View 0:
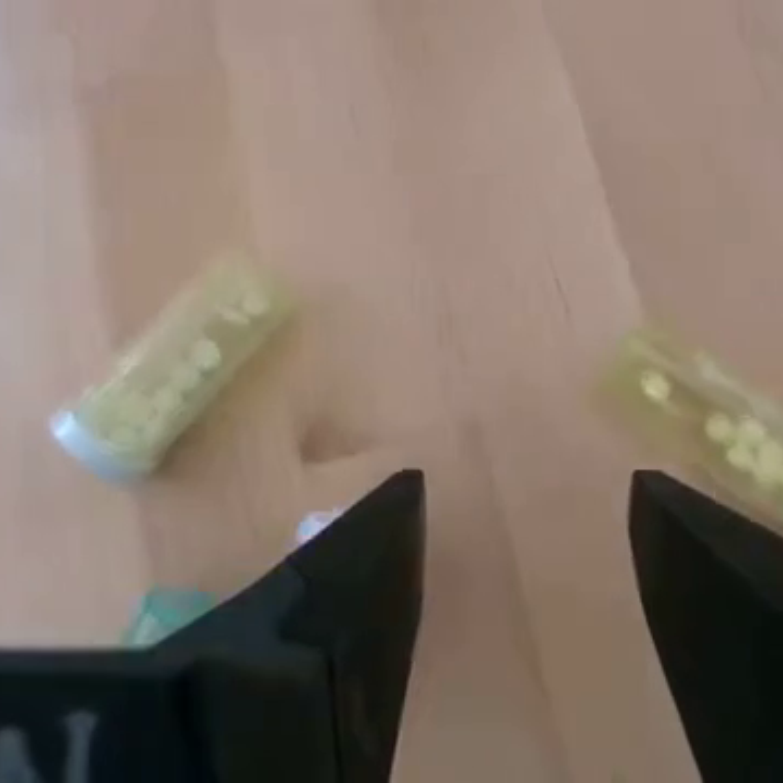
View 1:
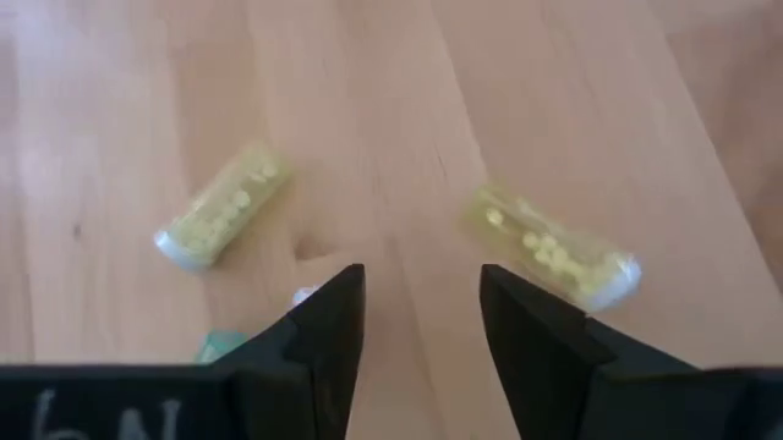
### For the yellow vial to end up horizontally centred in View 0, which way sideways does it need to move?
Right.

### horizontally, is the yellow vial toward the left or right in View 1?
Left.

